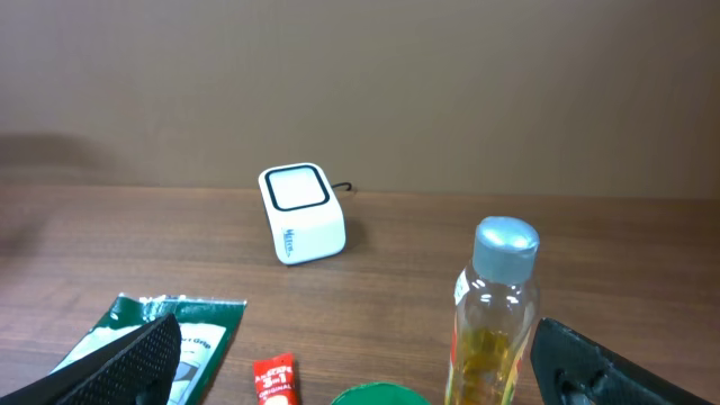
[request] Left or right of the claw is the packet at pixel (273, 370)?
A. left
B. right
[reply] A.
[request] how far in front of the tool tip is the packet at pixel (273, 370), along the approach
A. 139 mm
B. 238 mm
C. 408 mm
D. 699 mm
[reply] A.
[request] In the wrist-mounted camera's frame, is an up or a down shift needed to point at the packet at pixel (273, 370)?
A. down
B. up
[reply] A.
